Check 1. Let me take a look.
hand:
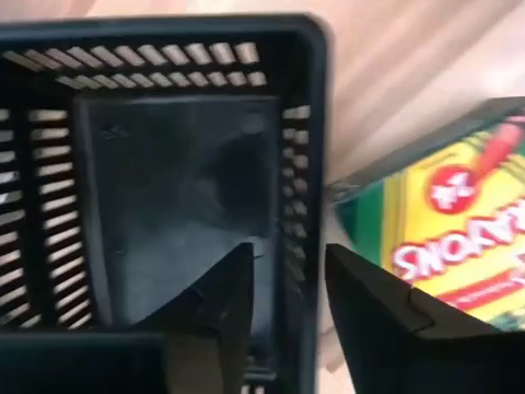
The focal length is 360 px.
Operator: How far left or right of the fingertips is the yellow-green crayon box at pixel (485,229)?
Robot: Right 63 mm
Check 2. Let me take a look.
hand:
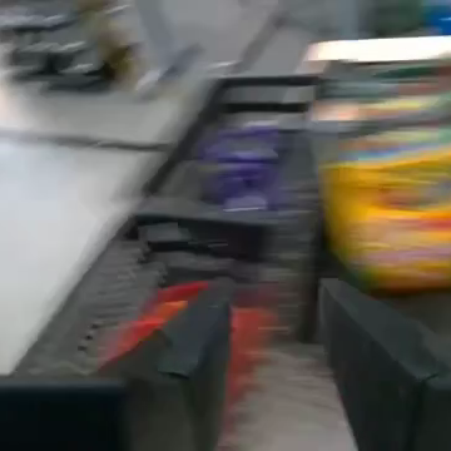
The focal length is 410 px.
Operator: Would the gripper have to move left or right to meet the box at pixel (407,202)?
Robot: Right
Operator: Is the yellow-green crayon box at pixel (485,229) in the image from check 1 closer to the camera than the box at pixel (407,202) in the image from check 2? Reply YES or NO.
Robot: YES
